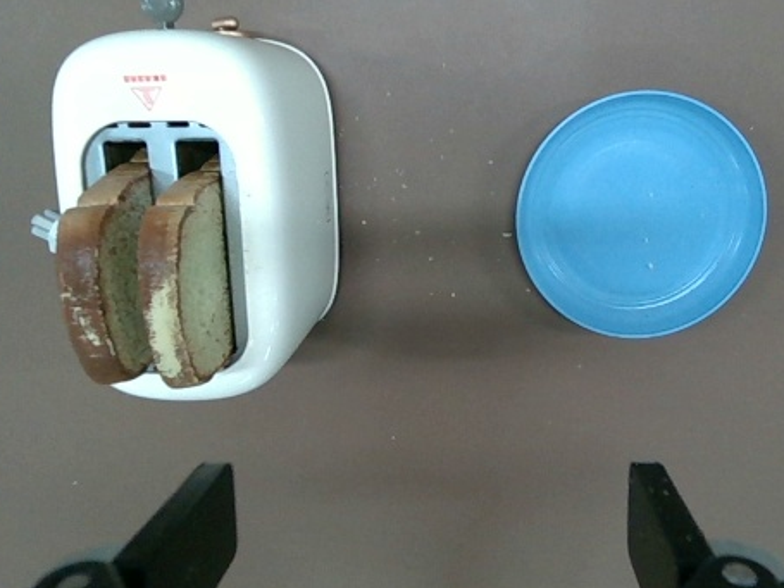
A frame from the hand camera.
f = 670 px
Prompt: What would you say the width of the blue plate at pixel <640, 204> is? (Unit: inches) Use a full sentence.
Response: The span of the blue plate at pixel <640, 204> from edge to edge is 8 in.

